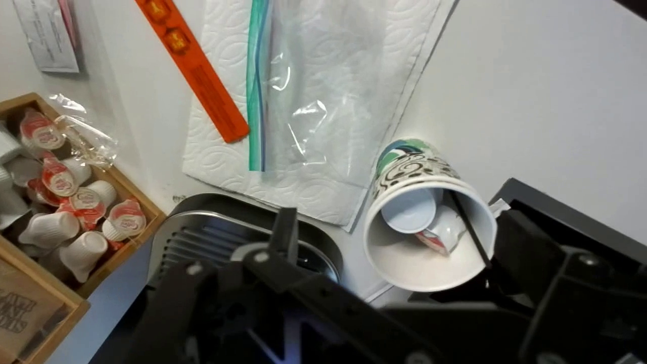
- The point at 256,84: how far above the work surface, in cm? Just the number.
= 1.8
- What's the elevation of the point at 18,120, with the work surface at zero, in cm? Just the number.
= 2.7
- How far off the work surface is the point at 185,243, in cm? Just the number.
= 4.0
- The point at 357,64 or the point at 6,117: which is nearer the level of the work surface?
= point at 357,64
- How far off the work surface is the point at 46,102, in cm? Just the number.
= 0.0
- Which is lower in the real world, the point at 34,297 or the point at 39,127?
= point at 39,127
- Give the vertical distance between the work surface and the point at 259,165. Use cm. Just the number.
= 2.0
